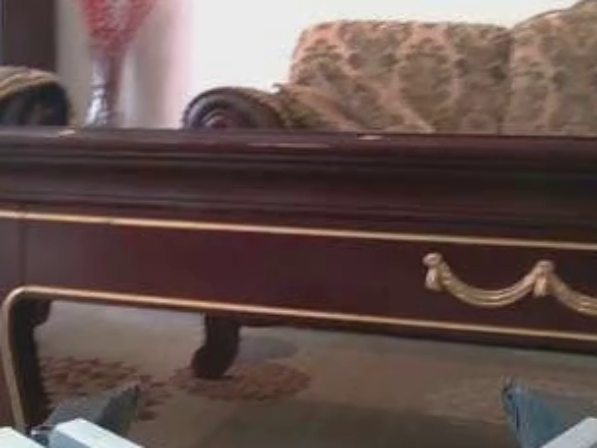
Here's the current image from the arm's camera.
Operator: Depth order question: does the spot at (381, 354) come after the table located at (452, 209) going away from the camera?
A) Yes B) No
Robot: A
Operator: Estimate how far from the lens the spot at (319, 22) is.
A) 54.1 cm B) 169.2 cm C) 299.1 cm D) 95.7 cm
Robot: C
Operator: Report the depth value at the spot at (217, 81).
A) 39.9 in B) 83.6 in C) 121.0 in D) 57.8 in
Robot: C
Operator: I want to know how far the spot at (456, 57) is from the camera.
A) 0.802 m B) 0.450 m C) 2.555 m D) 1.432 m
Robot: C
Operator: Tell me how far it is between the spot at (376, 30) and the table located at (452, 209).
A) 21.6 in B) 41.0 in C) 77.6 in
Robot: C
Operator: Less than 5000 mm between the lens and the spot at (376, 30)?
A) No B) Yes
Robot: B
